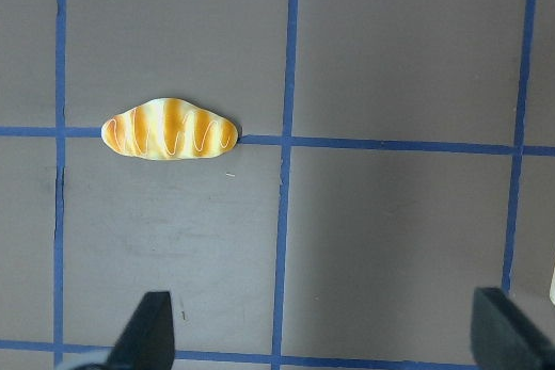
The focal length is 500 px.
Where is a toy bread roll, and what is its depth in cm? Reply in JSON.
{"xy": [170, 130], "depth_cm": 46.9}
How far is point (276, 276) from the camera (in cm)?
51.2
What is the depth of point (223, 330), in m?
0.52
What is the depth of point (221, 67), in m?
0.49
